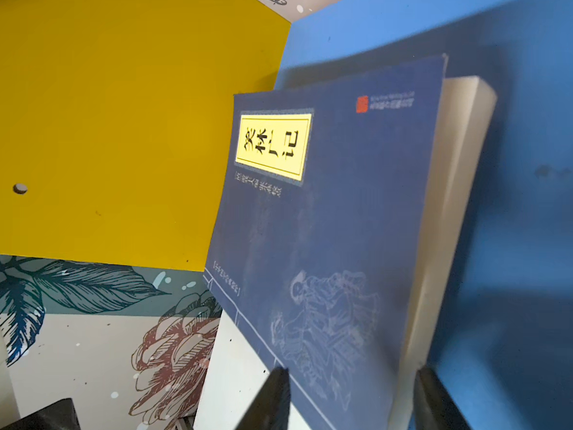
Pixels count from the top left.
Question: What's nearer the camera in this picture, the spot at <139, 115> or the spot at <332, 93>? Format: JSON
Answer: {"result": "spot at <332, 93>"}

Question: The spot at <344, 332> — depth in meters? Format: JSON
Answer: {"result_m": 0.118}

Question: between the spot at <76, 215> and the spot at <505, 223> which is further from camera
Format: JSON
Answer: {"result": "spot at <76, 215>"}

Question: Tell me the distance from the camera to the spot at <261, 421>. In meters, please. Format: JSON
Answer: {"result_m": 0.077}

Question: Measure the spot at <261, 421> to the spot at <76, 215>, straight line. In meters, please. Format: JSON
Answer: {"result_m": 0.200}

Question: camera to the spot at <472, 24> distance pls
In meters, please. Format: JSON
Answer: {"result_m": 0.117}

